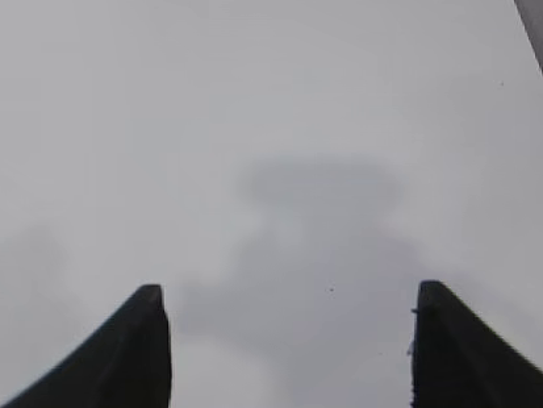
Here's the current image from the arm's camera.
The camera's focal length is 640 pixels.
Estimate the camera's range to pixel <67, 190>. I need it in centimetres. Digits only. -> 40.2
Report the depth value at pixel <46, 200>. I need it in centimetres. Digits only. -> 39.7
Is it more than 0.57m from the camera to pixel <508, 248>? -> No
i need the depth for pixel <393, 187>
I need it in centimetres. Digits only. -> 42.2
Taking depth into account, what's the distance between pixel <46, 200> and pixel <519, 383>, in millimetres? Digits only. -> 357
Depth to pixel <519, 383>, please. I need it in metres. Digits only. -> 0.083
